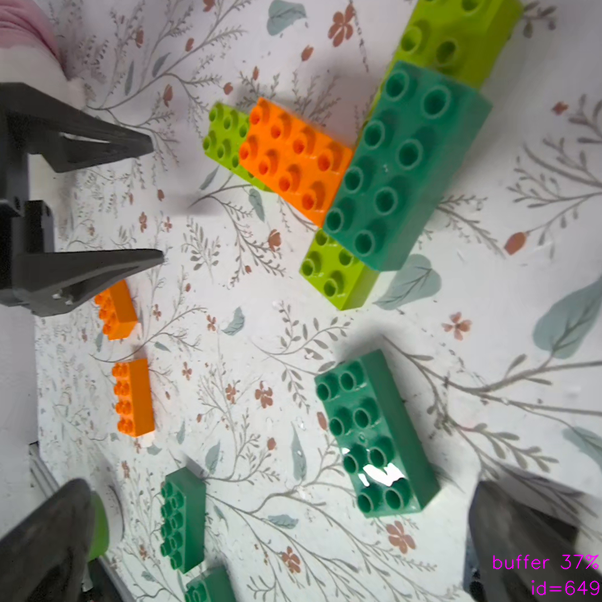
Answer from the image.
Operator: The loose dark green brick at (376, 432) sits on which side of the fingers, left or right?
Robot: right
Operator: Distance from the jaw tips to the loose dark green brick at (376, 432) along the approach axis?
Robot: 6.5 centimetres
